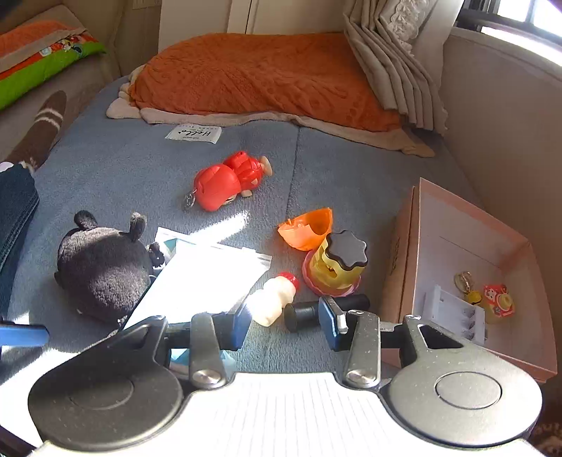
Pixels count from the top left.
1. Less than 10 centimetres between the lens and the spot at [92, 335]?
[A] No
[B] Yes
[A] No
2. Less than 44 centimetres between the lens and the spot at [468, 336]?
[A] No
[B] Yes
[B] Yes
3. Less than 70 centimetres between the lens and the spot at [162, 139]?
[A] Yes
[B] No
[A] Yes
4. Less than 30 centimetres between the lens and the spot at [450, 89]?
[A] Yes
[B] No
[B] No
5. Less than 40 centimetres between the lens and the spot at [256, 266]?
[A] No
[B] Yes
[B] Yes
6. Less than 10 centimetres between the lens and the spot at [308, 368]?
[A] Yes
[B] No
[B] No
